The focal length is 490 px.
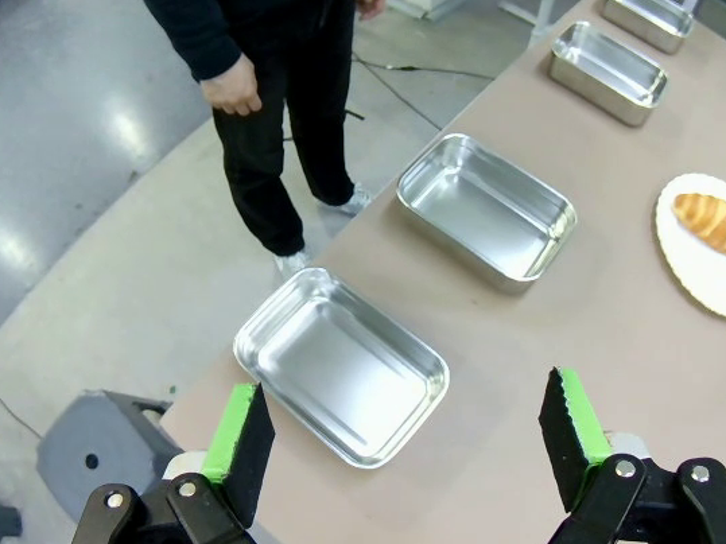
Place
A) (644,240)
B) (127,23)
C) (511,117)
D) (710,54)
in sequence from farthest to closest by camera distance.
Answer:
1. (127,23)
2. (710,54)
3. (511,117)
4. (644,240)

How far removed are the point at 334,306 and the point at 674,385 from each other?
401 mm

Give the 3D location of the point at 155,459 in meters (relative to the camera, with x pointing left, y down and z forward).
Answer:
(0.415, 0.377, 0.871)

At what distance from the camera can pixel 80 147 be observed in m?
1.81

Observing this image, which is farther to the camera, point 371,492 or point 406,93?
point 406,93

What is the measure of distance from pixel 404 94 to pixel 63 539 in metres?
2.02

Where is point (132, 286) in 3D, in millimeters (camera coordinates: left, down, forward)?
(782, 51, 1538)

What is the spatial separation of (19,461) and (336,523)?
4.785 ft

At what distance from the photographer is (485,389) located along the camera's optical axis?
48.3 cm

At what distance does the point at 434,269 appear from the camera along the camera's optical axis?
21.37 inches

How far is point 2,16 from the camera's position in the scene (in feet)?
7.95

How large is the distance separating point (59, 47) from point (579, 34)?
8.729 feet

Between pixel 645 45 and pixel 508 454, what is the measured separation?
2.501ft

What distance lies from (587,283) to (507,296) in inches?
4.11

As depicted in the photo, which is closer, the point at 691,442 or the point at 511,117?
the point at 691,442

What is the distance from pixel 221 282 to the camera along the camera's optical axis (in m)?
1.54

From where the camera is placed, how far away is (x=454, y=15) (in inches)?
82.66

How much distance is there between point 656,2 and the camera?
29.20 inches

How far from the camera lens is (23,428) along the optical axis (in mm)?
1317

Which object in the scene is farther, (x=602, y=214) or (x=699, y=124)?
(x=699, y=124)

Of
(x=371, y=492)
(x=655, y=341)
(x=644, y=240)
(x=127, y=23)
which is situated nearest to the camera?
(x=371, y=492)

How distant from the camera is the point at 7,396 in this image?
1.36 meters

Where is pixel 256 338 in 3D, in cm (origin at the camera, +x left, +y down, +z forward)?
(10.4, 6.6, 46.9)
